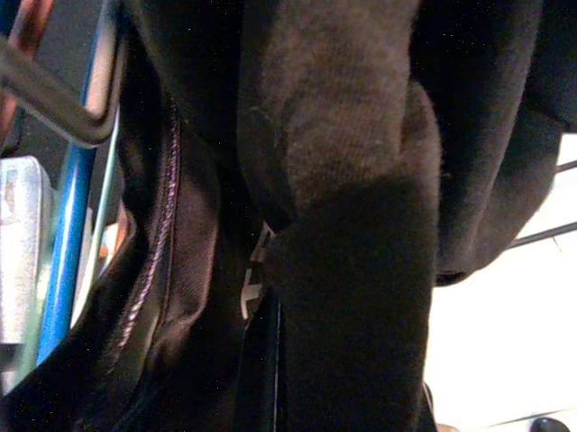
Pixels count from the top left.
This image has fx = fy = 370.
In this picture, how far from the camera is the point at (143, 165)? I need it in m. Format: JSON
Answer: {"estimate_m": 0.095}
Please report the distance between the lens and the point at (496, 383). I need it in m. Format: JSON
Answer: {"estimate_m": 0.669}
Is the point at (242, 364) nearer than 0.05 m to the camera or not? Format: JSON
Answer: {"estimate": false}
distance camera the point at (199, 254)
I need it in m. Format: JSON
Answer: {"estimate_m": 0.098}
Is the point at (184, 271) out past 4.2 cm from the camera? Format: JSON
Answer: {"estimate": true}
